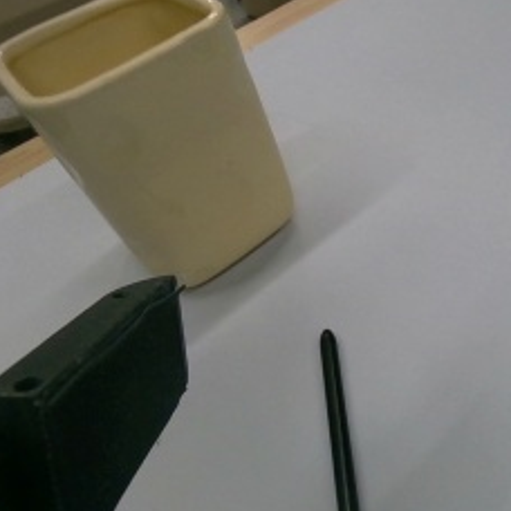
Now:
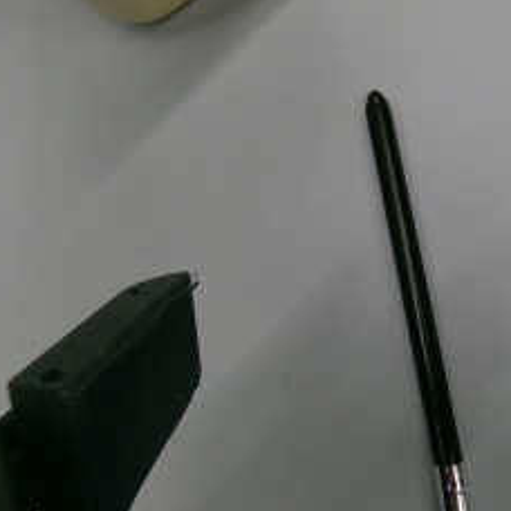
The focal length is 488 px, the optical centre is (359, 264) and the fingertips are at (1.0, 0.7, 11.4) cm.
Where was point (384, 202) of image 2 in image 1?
[326, 392]
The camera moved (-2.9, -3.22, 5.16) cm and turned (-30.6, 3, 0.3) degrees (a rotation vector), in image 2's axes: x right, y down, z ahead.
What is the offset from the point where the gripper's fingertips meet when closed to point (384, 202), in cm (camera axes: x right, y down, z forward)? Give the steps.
Same point in image 1: (326, 392)
Lens distortion: small
Without the rotation = (326, 392) rotated by (30.6, -3, -0.3) degrees = (299, 125)
Parallax in x = 299 - 384 = -85 px
Pixels from centre = 299 - 359 = -60 px
Depth = (focal length * move right - pixels from centre * move ahead) / parallax = (488 * (-2.9) - (-60) * 5.16) / (-85) = (-1415.2 - (-309.6)) / (-85) = -1105.6 / (-85) = 13.0 cm
Right of the camera = (x - centre x) * depth / focal length = (384 - 359) * 13.0 / 488 = 0.7 cm
Down from the camera = (y - centre y) * depth / focal length = (202 - 264) * 13.0 / 488 = -1.7 cm
Offset = (right, down, depth) - fingertips = (0.7, -1.7, 13.0) - (1.0, 0.7, 11.4) = (-0.3, -2.4, 1.6) cm
Is that point where the fingertips would close? no
